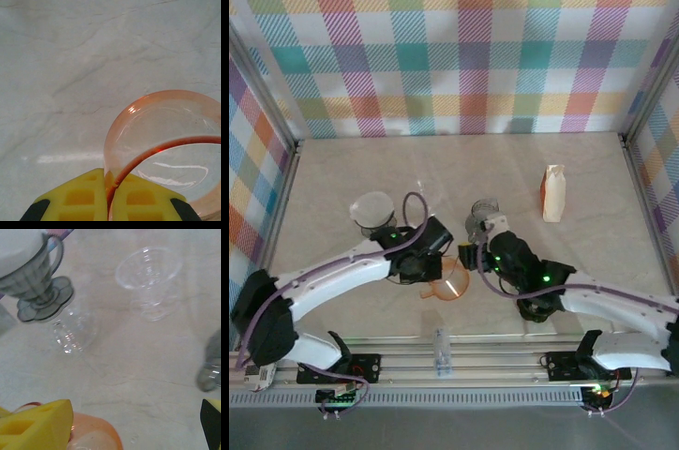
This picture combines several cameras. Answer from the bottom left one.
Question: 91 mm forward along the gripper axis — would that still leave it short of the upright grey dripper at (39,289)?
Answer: Yes.

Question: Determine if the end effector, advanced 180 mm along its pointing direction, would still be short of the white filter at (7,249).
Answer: No.

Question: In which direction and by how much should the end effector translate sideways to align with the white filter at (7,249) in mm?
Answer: Left 135 mm.

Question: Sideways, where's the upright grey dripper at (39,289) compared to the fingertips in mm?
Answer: Left 125 mm.

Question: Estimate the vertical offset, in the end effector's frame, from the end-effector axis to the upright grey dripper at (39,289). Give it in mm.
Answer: Up 29 mm.

